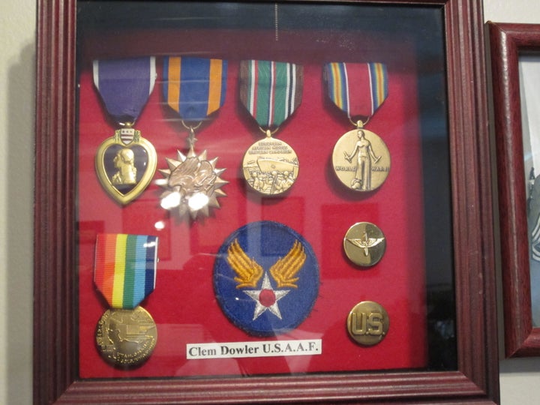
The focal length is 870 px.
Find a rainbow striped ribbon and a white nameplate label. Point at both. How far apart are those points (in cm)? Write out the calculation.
Rainbow striped ribbon: at (125, 268), depth ≈ 50.2 cm
White nameplate label: at (253, 349), depth ≈ 50.6 cm
Offset in the image plane ≈ 8.8 cm
Depth offset = 50.6 − 50.2 = 0.4 cm
Straight-line distance = √(offset in the image plane² + depth offset²) = √(8.8² + 0.4²) = 8.8 cm
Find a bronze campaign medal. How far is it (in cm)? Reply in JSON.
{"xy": [271, 112], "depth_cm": 52.7}
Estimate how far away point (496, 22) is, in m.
0.53
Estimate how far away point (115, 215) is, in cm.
50.8
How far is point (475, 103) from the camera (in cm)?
50.8
